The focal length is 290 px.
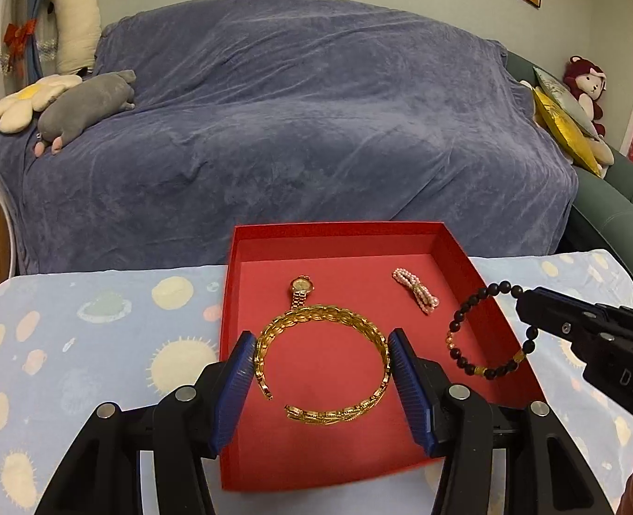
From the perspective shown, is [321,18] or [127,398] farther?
[321,18]

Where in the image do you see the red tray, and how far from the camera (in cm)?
(248, 279), 29.8 cm

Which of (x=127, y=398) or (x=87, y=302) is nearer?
(x=127, y=398)

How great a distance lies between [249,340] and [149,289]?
8.92 inches

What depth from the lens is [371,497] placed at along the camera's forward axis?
0.150 meters

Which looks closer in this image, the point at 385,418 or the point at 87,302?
the point at 385,418

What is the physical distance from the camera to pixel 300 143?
0.675m

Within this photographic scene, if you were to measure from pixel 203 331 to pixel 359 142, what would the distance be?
61.5cm

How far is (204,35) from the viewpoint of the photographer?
86.9cm

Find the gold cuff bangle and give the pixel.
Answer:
[323, 367]

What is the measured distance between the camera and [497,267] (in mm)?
344

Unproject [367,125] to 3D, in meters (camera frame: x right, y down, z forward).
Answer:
(0.138, -0.365, 0.729)

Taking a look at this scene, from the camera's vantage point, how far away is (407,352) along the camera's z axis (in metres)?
0.096

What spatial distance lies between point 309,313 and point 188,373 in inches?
5.98

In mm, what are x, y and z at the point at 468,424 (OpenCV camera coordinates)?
(39, 43, 58)

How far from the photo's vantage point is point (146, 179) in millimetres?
644

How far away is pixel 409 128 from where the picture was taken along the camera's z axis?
2.500 ft

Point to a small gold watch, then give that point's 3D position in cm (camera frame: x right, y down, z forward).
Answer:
[300,291], at (-1.5, 3.3, 27.3)

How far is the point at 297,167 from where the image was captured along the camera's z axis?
0.691 metres

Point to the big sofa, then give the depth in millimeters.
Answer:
[304, 111], 763 millimeters

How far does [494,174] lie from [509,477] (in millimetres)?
925
